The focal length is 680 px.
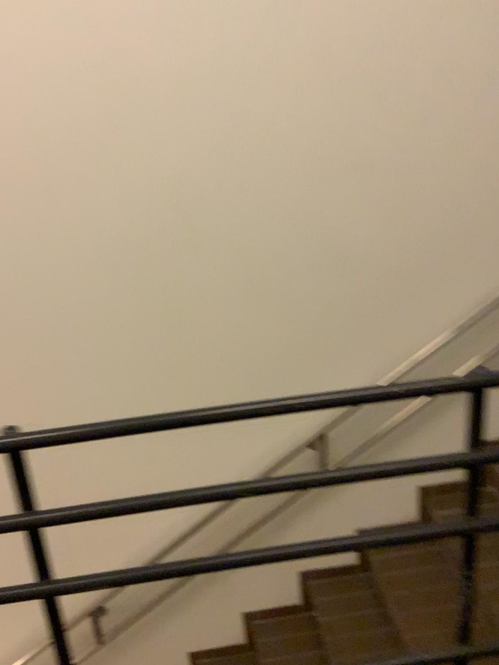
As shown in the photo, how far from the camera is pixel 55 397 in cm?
261

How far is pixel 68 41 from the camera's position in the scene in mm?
2109

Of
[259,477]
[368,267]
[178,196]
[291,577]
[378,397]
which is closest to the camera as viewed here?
[378,397]

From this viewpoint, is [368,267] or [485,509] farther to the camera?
[368,267]

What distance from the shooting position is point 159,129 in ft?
7.43

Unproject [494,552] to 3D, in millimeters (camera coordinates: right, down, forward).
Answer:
(879, 786, 2508)

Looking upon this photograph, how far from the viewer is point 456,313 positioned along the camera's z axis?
2.73m

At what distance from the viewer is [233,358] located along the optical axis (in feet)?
8.74

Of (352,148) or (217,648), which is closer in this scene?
(352,148)

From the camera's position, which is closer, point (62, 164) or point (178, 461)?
point (62, 164)

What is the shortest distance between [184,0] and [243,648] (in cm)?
273

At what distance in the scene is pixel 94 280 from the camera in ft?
8.05

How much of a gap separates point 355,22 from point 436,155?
1.79ft

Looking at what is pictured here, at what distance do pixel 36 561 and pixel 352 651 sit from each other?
1777 mm

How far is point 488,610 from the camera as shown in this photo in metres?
2.51

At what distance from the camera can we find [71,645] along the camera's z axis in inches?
124

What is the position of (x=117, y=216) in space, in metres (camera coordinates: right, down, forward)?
(-0.46, -0.41, 2.37)

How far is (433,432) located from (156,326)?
113 cm

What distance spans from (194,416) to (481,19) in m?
1.79

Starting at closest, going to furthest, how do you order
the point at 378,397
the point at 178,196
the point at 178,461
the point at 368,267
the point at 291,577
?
the point at 378,397, the point at 178,196, the point at 368,267, the point at 178,461, the point at 291,577

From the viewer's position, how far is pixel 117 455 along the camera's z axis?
9.15ft

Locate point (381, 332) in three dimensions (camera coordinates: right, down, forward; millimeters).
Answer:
(523, -1, 2724)

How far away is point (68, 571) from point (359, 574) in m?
1.26
